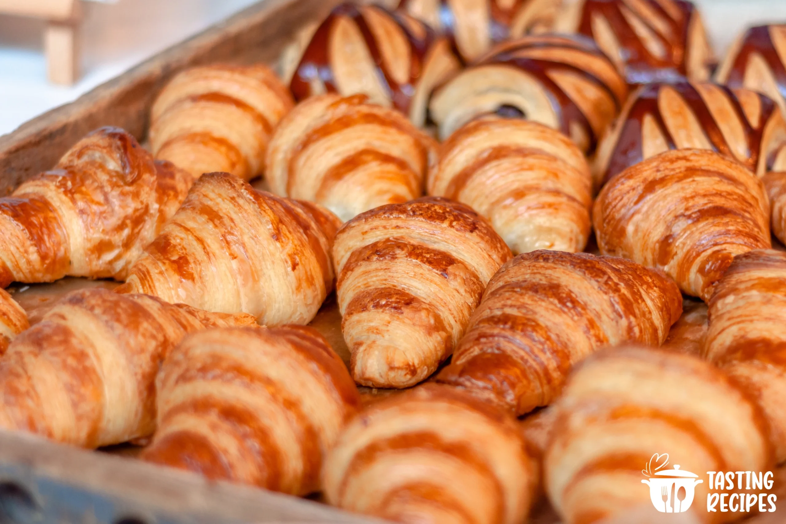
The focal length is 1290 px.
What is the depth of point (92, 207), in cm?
64.4
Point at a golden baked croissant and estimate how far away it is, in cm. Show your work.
Pixel: (557, 324)
Opposite edges: (437, 375), (666, 277)
Apparent size = sqrt((666 - 437)^2 + (375 - 277)^2) = 249 px
Physical size: about 10.5 cm
Depth = focal length * physical size / apparent size = 1290 * 10.5 / 249 = 54.4 cm
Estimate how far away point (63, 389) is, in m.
0.502
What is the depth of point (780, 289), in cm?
53.9
